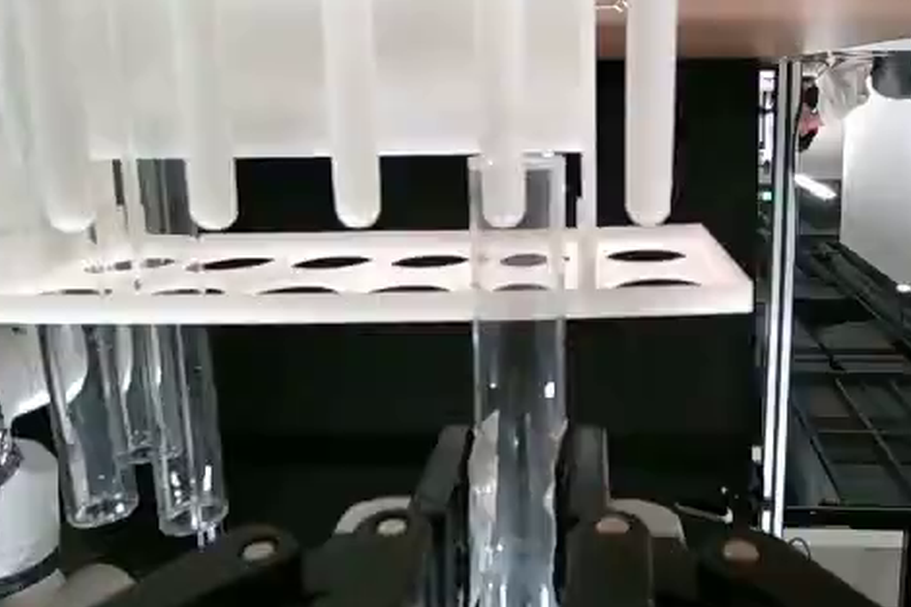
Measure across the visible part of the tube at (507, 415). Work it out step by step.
Actual span ≈ 1.7 cm
Endpoints: (475, 415), (565, 415)
Span in the image = 565 - 475 = 90 px
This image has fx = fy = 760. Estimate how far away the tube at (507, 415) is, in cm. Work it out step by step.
Distance from the camera = focal length · actual span / span in the image = 760 · 1.7 / 90 = 14.4 cm
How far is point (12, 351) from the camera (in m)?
0.790
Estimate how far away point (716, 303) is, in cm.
16.3
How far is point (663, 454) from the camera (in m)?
1.482
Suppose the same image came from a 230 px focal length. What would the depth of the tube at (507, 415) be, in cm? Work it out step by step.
Distance from the camera = focal length · actual span / span in the image = 230 · 1.7 / 90 = 4.3 cm
